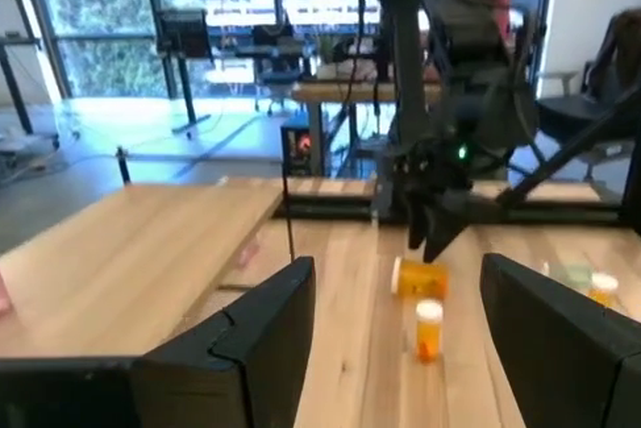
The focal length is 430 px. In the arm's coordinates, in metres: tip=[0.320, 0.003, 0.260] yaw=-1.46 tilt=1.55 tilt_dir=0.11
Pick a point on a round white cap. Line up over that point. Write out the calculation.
Round white cap: at (428, 308)
Spot straight below the gripper: below the picture
Gap right in the picture ≈ 0.058 m
Gap up in the picture ≈ 0.264 m
Picture right, in the arm's axes = (cos(yaw), sin(yaw)) = (cos(-1.46), sin(-1.46)) = (0.111, -0.994)
Picture up, in the arm's axes = (-sin(yaw), cos(yaw)) = (0.994, 0.111)
Move = gap right × picture right + gap up × picture up = 0.058 × (0.111, -0.994) + 0.264 × (0.994, 0.111) = (0.269, -0.028) m
New position = tip + move = (0.320, 0.003) + (0.269, -0.028) = (0.589, -0.025) m
Length of the move = √(0.269² + (-0.028)²) = 0.270 m
Lined up before the move (within 0.02 m)? 0.270 ≥ 0.02, so no
